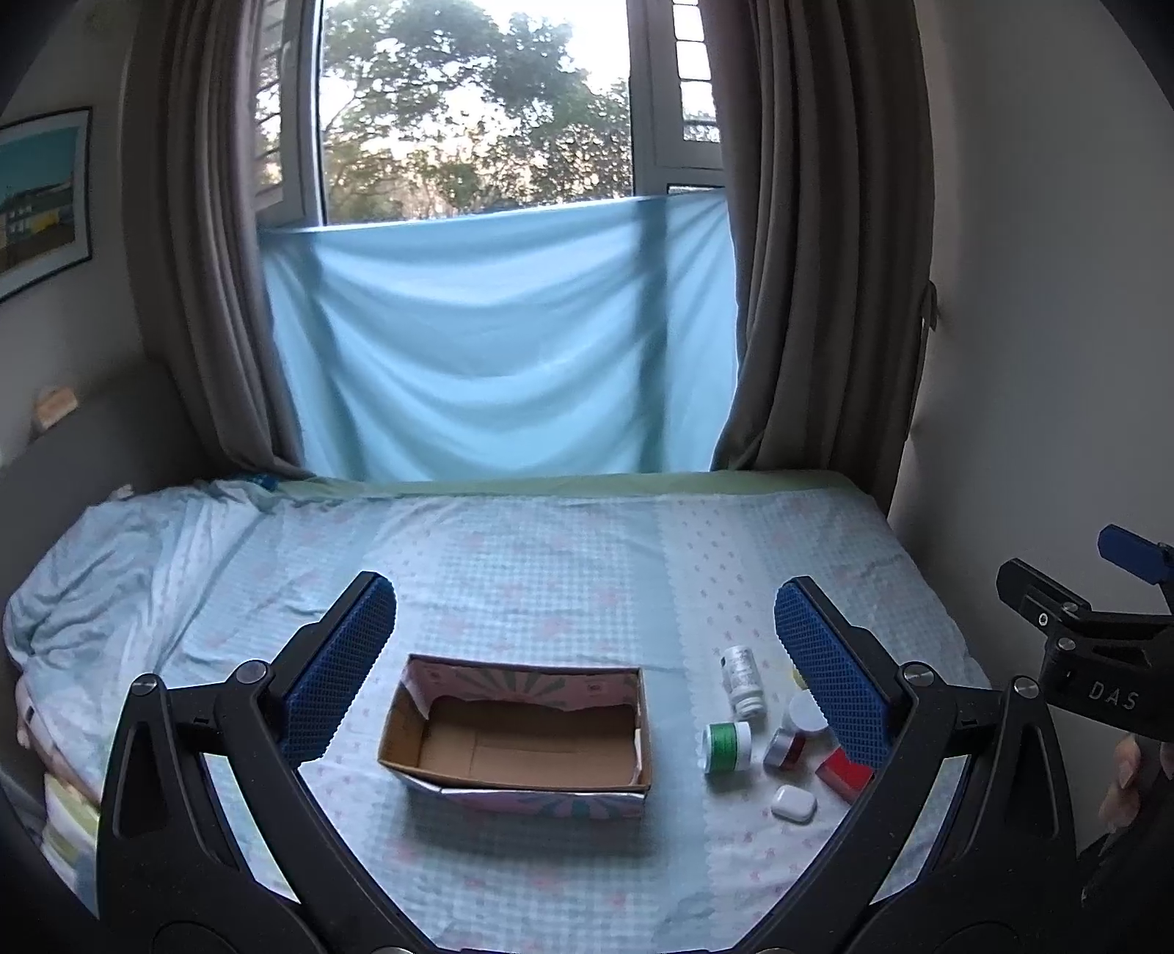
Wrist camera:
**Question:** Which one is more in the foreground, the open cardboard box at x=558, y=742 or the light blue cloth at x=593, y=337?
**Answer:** The open cardboard box

